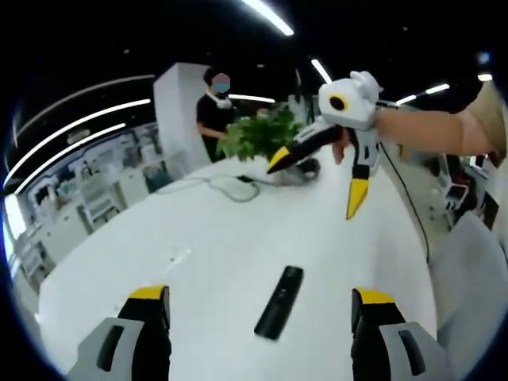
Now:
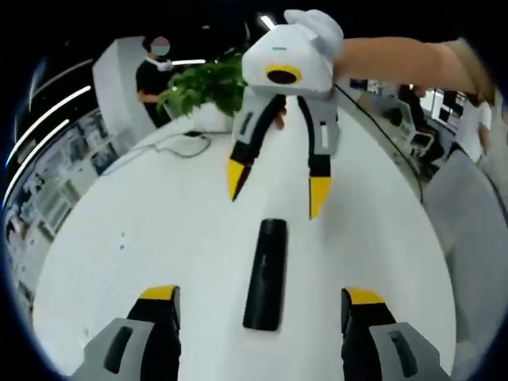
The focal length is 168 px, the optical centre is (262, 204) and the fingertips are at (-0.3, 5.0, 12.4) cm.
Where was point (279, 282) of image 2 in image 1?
[287, 309]
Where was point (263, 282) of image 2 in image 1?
[276, 306]
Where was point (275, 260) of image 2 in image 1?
[288, 294]
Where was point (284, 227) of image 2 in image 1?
[301, 273]
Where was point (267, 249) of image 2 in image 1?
[285, 286]
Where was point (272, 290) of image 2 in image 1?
[281, 312]
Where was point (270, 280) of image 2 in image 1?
[281, 306]
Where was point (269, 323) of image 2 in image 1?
[273, 334]
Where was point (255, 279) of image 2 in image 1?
[271, 303]
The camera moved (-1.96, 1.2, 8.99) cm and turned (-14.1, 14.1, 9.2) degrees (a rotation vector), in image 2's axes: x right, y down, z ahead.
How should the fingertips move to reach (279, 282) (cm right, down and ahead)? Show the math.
Same point in image 1: (287, 309)
Lens distortion: too large to triangulate
Depth by eye ≈ 18.0 cm
Right of the camera ≈ 2.0 cm
Down from the camera ≈ 9.2 cm
Offset = (right, down, depth) - fingertips = (2.0, 9.2, 18.0) - (-0.3, 5.0, 12.4) = (2.3, 4.2, 5.6) cm
Between the fingers? no
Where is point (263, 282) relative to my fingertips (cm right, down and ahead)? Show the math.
Same point in image 1: (276, 306)
Lens distortion: too large to triangulate
Depth by eye ≈ 18.0 cm
Right of the camera ≈ 0.2 cm
Down from the camera ≈ 9.0 cm
Offset = (right, down, depth) - fingertips = (0.2, 9.0, 18.0) - (-0.3, 5.0, 12.4) = (0.5, 4.0, 5.6) cm
Between the fingers? no
